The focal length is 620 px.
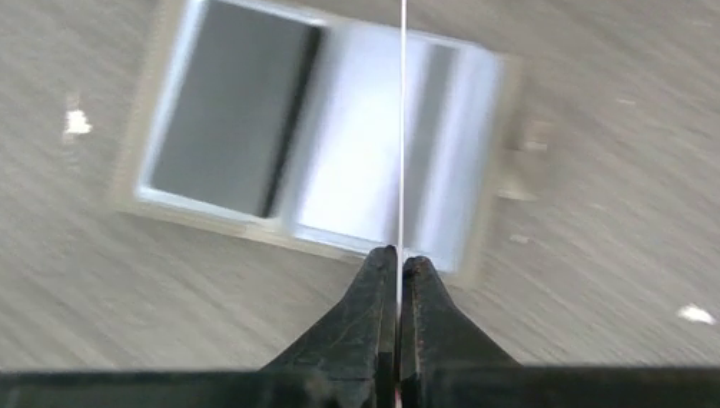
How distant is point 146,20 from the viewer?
282 millimetres

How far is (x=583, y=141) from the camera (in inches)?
10.44

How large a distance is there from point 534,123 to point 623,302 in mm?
86

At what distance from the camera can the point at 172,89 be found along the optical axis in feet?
0.873

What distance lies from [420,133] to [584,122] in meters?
0.076

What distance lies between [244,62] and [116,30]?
6.3 centimetres

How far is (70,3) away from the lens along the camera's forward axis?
28.4 cm

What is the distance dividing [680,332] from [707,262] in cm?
3.3

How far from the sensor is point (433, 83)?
25.5 cm

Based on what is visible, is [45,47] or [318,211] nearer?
[318,211]

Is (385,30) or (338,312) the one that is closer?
(338,312)

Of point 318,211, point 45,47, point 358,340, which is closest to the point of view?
point 358,340

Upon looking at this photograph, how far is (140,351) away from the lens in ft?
0.870

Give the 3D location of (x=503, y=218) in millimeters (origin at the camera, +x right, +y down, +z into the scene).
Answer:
(62, 6, 263)

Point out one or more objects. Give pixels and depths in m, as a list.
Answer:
- thin card (402, 116): 0.254 m

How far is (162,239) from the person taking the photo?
0.886 feet

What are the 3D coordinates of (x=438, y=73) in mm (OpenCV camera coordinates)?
(33, -54, 255)

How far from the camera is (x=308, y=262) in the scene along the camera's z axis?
0.266 metres
